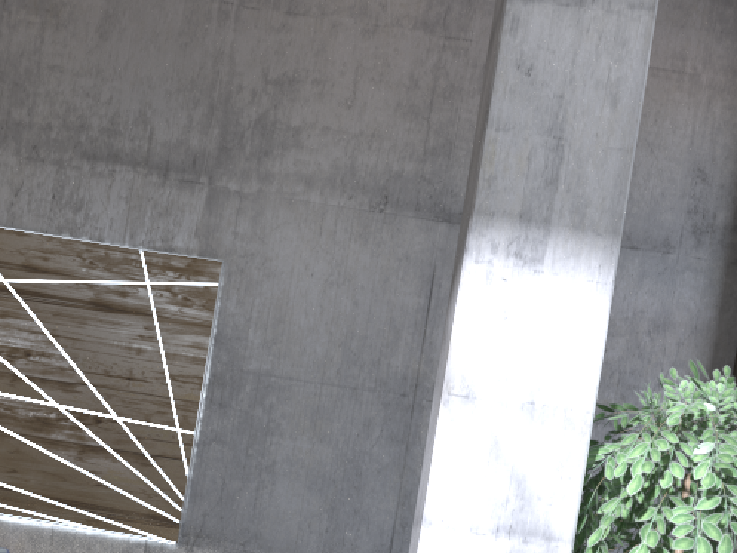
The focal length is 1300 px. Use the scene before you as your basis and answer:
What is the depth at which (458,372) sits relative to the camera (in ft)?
11.5

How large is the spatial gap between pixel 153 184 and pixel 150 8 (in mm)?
953

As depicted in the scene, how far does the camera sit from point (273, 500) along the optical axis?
6.79m

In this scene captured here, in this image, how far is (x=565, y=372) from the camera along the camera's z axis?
351 cm

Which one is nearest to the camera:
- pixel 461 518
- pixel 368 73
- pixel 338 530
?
pixel 461 518

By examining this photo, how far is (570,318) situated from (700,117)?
3.96m

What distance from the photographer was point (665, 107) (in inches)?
284

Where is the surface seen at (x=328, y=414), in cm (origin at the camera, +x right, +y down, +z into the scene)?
(-21, 73, 688)

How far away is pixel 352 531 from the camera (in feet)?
22.2

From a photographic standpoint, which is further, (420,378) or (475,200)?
(420,378)

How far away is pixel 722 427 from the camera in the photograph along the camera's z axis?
3.56 m

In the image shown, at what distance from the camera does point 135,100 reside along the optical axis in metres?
7.17

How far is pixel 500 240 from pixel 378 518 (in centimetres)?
349

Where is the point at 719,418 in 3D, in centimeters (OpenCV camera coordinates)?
(95, 39, 356)

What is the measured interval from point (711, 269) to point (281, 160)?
7.68ft

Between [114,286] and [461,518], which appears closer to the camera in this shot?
[461,518]

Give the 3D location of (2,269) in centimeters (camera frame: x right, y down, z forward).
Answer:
(-196, -4, 696)

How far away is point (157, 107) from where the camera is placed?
7165mm

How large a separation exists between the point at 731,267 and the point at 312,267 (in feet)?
7.24

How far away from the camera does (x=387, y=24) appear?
7.26 m

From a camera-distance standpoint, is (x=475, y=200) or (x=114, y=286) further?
(x=114, y=286)

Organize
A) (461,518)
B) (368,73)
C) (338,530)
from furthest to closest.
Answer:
(368,73) → (338,530) → (461,518)

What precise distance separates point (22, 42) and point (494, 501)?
15.6 ft
